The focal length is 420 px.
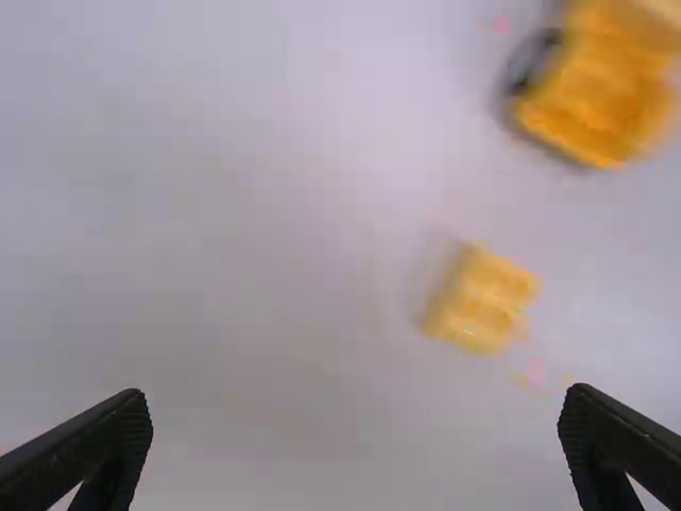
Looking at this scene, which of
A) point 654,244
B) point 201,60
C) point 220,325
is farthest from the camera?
point 654,244

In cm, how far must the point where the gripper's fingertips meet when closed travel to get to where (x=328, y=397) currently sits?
11.5

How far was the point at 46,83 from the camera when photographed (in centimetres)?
16.1

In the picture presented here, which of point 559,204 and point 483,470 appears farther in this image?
point 483,470

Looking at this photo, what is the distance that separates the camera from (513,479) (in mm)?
229

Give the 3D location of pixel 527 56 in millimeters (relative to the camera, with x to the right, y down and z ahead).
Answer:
(77, -88, 178)

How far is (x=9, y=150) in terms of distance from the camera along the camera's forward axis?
0.538 ft

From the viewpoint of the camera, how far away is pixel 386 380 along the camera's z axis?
0.21 m

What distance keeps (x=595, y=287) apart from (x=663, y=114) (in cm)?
8.7

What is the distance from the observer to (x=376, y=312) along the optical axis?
0.20 m

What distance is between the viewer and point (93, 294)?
0.18 metres

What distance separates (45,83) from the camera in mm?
161

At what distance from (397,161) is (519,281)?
7.7 cm

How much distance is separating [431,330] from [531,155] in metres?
0.10

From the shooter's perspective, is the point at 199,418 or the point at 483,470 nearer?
the point at 199,418

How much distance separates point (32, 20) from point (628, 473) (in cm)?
22.8

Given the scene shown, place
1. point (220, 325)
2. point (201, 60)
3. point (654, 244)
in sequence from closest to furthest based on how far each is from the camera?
point (201, 60) < point (220, 325) < point (654, 244)

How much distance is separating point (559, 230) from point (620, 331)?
0.07m

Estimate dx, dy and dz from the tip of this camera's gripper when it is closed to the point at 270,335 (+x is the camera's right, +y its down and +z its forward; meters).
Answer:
(-0.037, 0.001, 0.099)

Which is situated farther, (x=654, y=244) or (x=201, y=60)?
(x=654, y=244)

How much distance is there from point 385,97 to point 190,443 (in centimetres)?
18.5

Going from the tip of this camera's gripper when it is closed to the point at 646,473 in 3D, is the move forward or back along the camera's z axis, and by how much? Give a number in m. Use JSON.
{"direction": "back", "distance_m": 0.027}

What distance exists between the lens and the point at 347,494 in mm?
216

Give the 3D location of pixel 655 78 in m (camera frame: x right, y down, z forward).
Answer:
(0.122, -0.072, 0.164)

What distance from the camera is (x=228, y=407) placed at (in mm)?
198

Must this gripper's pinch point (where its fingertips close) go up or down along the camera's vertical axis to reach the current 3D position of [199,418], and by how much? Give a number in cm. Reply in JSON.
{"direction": "down", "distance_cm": 4.2}

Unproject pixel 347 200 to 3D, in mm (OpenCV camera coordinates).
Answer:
(-1, -26, 186)
